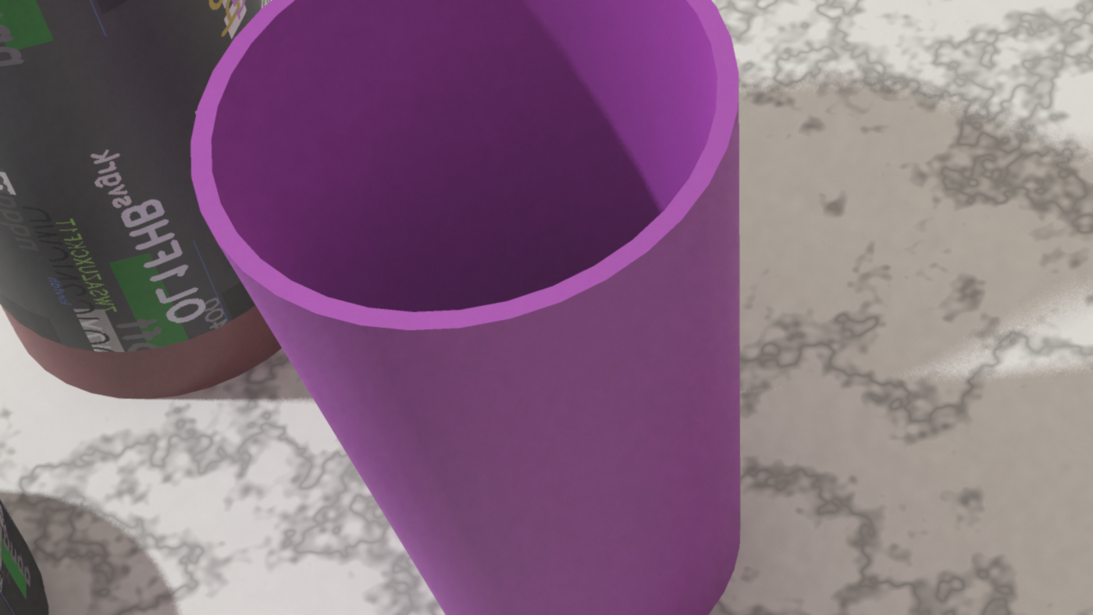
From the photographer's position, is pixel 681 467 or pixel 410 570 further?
pixel 410 570

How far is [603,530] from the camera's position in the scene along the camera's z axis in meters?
0.394

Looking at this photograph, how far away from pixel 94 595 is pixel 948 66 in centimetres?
19.2

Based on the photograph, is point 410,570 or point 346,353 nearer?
point 346,353

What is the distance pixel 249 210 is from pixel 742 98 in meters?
0.155

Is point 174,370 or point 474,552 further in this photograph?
point 174,370

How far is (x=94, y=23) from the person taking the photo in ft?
1.358

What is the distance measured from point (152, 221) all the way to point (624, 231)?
0.277ft

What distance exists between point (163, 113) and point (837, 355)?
0.128 metres

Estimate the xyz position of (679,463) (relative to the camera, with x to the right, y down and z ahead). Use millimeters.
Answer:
(20, 23, 392)

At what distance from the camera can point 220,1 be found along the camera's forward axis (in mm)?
434

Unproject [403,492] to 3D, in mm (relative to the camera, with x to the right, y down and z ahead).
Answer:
(-22, 28, 390)

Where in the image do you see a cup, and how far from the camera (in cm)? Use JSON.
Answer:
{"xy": [491, 202], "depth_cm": 42.6}

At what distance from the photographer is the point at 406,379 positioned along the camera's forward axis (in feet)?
1.162

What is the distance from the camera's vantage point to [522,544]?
39.4cm

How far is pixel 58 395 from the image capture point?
1.612ft

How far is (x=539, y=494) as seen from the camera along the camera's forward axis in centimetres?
38.0

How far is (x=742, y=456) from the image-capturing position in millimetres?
457
